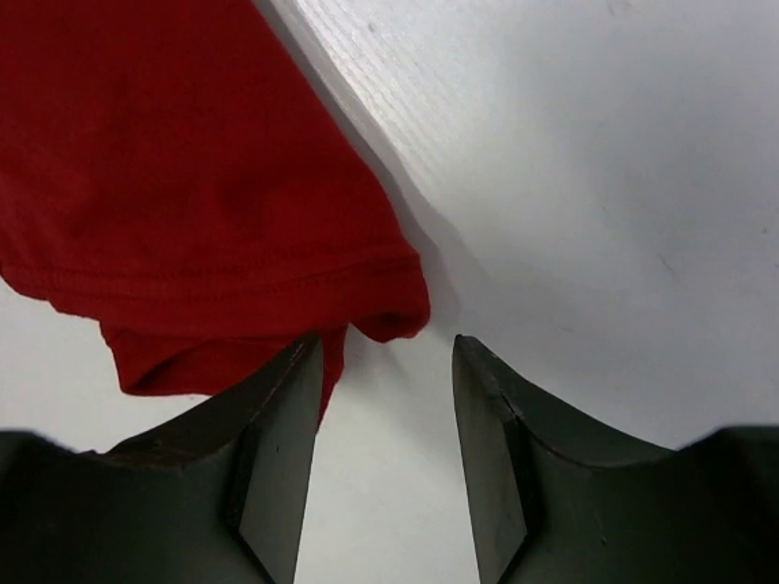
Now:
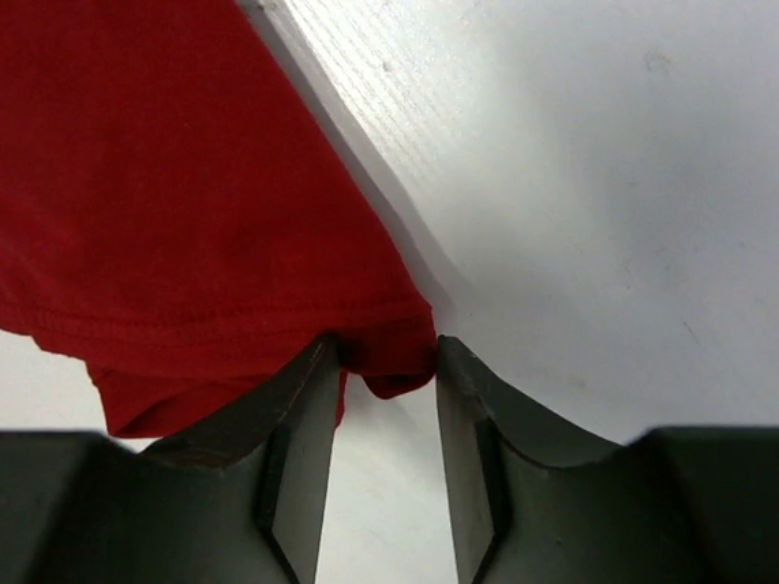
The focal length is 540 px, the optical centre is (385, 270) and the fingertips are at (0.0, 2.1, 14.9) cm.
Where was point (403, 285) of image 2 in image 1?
[390, 230]
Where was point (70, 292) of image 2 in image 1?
[81, 249]
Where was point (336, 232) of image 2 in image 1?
[330, 186]
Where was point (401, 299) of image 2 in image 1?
[389, 242]
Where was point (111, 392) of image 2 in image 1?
[122, 351]
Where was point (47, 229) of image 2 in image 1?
[60, 187]
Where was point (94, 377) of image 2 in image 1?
[107, 337]
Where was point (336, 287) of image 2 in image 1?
[331, 239]
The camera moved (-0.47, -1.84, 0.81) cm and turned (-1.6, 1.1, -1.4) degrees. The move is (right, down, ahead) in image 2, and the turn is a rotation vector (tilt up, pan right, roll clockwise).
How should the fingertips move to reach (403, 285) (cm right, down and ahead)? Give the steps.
Same point in image 1: (390, 230)
Lens distortion: small
With the camera's turn undone = (390, 230) rotated by (1.6, -1.1, 1.4) degrees = (381, 215)
Disparity in y = 215 - 285 = -70 px
Pixels from centre = 215 - 270 = -55 px
Depth = (focal length · move down - pixels from centre · move ahead) / disparity = (540 · (-1.84) - (-55) · 0.81) / (-70) = (-993.6 - (-44.55)) / (-70) = -949.05 / (-70) = 13.6 cm
Right of the camera = (x - centre x) · depth / focal length = (403 - 385) · 13.6 / 540 = 0.5 cm
Down from the camera = (y - centre y) · depth / focal length = (285 - 270) · 13.6 / 540 = 0.4 cm
Offset = (right, down, depth) - fingertips = (0.5, 0.4, 13.6) - (0.0, 2.1, 14.9) = (0.5, -1.7, -1.3) cm
Between the fingers? no
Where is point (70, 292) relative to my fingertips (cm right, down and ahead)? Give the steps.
Same point in image 1: (81, 249)
Lens distortion: small
With the camera's turn undone = (81, 249) rotated by (1.6, -1.1, 1.4) degrees = (67, 226)
Disparity in y = 226 - 292 = -66 px
Pixels from centre = 226 - 270 = -44 px
Depth = (focal length · move down - pixels from centre · move ahead) / disparity = (540 · (-1.84) - (-44) · 0.81) / (-66) = (-993.6 - (-35.64)) / (-66) = -957.96 / (-66) = 14.5 cm
Right of the camera = (x - centre x) · depth / focal length = (70 - 385) · 14.5 / 540 = -8.5 cm
Down from the camera = (y - centre y) · depth / focal length = (292 - 270) · 14.5 / 540 = 0.6 cm
Offset = (right, down, depth) - fingertips = (-8.5, 0.6, 14.5) - (0.0, 2.1, 14.9) = (-8.5, -1.5, -0.4) cm
Between the fingers? no
